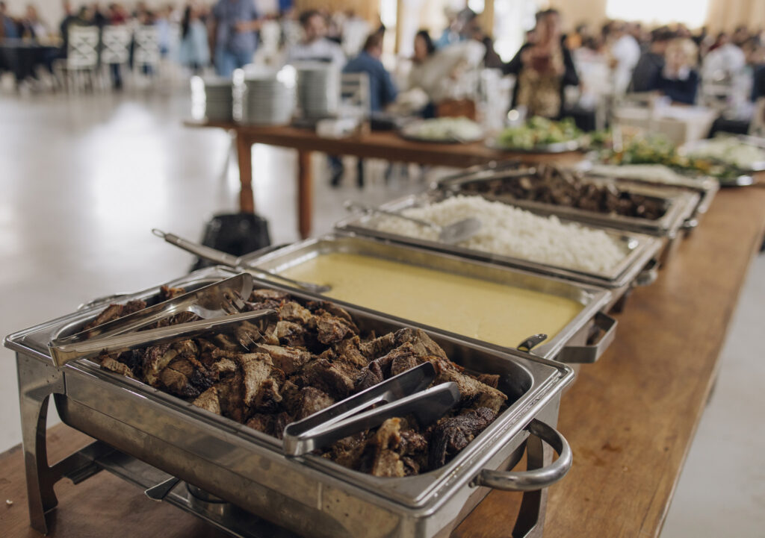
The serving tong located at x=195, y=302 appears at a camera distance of 3.7 ft.
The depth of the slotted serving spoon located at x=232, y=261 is 4.4 ft.
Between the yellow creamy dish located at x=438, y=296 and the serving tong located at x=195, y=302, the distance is 1.4 ft.
